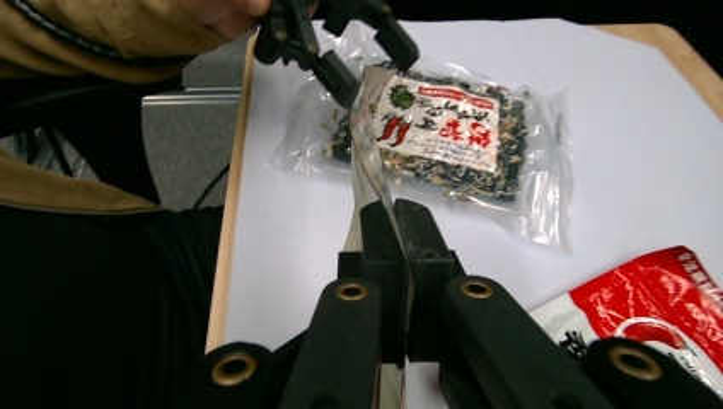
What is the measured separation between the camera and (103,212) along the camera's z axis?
35.3 cm

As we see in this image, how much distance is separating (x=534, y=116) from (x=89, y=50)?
417 millimetres

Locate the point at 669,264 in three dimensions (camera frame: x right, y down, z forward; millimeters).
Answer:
(233, 46, 278)

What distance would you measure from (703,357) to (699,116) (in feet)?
0.92

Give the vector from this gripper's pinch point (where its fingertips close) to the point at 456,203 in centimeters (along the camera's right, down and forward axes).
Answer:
(7.5, -0.7, 21.3)

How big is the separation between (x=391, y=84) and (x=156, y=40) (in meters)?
0.22

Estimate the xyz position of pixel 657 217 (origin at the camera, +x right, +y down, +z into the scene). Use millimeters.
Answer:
(262, 11, 325)

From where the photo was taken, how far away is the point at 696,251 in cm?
30.9

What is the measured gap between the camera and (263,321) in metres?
0.27

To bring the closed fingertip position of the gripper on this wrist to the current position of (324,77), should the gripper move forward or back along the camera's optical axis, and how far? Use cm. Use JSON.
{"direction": "forward", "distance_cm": 14.6}

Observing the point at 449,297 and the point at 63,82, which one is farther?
the point at 63,82

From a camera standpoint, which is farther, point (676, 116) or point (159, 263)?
point (676, 116)

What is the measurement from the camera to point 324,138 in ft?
1.14

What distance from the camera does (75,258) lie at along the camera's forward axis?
0.959 ft

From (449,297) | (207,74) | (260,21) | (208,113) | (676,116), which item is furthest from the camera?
(207,74)

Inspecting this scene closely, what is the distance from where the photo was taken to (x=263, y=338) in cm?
26.0

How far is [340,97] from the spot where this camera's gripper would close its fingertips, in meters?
0.17

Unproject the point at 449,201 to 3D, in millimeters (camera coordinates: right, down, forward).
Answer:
(78, -2, 326)

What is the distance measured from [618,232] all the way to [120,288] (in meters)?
0.42

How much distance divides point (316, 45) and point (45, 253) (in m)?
0.25

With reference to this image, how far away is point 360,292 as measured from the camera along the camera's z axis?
70 mm

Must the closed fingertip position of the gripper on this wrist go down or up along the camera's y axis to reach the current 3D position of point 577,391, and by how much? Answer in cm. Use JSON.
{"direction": "down", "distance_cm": 1.7}

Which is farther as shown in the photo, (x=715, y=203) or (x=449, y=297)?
(x=715, y=203)

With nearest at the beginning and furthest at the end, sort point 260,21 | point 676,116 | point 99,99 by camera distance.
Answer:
point 260,21
point 99,99
point 676,116

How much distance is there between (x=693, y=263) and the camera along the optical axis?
0.28 metres

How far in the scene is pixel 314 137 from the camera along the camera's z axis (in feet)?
1.13

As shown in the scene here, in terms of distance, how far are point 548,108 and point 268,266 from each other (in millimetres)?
325
